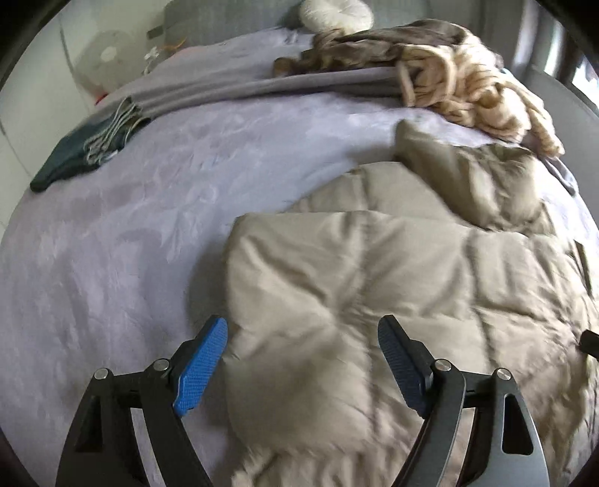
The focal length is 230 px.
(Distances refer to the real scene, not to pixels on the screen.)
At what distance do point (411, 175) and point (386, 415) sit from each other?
22.0cm

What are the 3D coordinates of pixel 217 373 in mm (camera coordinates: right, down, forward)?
(-67, 95, 165)

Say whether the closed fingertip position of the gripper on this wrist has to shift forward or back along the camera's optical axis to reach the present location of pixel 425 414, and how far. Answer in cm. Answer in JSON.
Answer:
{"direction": "back", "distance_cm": 7.6}

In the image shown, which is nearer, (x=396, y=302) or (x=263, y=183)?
(x=396, y=302)

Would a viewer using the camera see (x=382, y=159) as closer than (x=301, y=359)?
No

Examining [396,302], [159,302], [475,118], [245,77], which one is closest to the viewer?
[396,302]

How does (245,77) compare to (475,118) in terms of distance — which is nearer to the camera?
(475,118)

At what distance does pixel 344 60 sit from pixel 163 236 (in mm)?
435

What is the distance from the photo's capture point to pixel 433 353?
12.9cm

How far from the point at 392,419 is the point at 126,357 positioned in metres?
0.23

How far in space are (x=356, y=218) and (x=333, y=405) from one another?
0.458ft

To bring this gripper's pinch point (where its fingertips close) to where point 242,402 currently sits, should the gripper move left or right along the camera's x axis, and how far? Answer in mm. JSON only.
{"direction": "left", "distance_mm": 38}

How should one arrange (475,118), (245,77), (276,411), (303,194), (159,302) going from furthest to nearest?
(245,77) → (475,118) → (303,194) → (159,302) → (276,411)

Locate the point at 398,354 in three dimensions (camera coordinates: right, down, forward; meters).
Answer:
(0.040, 0.039, 0.082)

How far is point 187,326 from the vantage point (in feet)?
0.60

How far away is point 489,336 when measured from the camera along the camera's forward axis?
5.10 inches

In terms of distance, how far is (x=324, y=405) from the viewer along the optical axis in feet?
0.40

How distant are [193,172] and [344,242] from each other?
22.9cm

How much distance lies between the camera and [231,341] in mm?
144

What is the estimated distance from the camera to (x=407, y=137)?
0.711 feet

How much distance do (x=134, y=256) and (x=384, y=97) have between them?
54.2 centimetres

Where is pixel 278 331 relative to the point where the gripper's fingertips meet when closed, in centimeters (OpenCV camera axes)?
(-1.4, 1.3, 1.4)

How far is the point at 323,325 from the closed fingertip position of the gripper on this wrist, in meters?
0.03

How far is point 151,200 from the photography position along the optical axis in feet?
0.83

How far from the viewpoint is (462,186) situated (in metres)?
0.19

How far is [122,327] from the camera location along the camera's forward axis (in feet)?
0.57

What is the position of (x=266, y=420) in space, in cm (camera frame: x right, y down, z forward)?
(-2.2, 10.5, 12.2)
